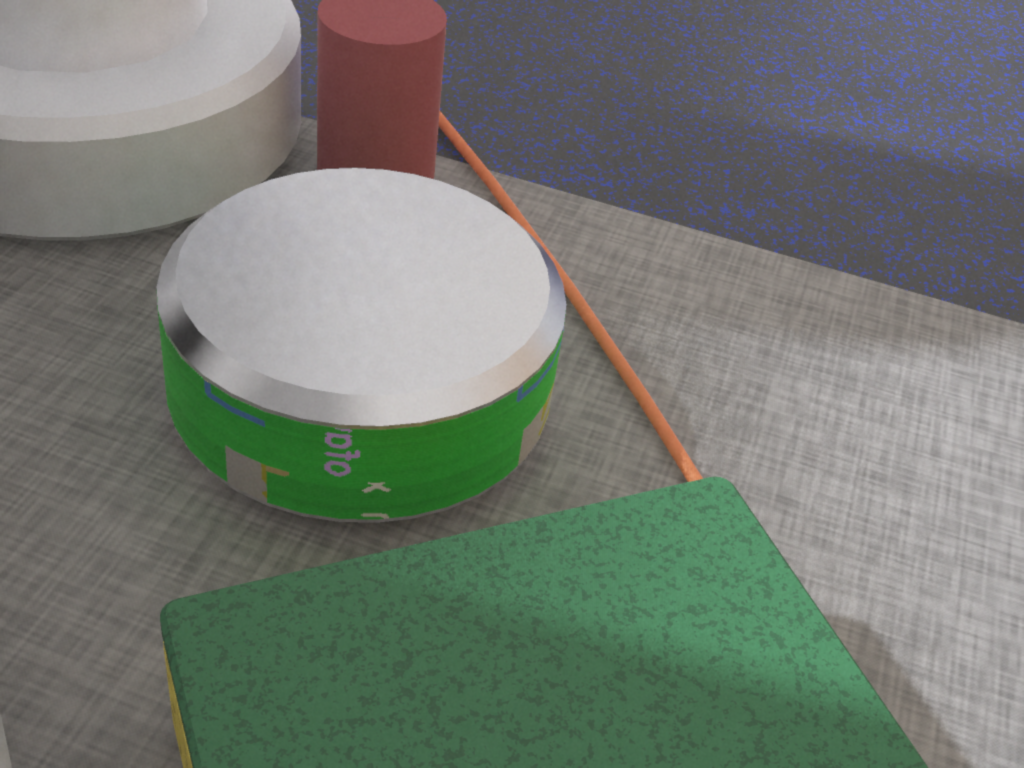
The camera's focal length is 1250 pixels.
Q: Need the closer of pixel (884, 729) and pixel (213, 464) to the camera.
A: pixel (884, 729)
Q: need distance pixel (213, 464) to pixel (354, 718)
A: approx. 8.3 cm
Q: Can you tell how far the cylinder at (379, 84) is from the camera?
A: approx. 31.6 cm
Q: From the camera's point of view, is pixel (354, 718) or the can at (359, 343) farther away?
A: the can at (359, 343)
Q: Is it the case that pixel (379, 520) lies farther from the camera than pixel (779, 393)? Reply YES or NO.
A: NO
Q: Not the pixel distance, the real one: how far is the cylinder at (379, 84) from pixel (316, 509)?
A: approx. 12.2 cm
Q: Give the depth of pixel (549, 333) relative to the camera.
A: approx. 25.5 cm
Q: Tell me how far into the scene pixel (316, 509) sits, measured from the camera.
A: approx. 24.7 cm
